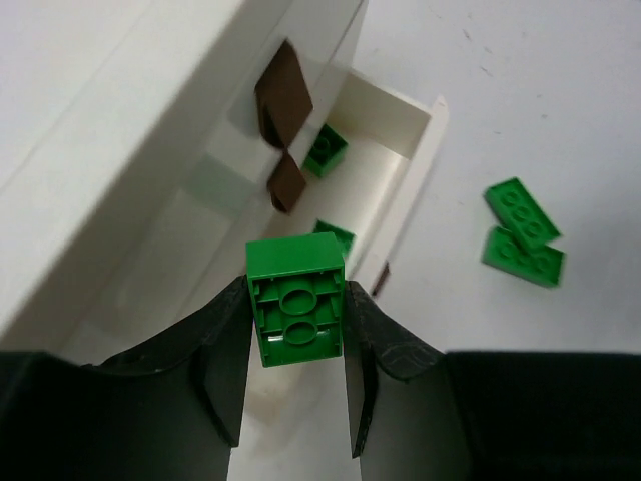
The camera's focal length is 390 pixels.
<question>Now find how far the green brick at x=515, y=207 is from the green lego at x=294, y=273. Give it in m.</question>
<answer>0.269</answer>
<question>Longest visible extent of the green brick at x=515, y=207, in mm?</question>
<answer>64</answer>
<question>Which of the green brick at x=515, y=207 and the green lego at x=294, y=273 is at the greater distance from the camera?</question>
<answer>green brick</answer>
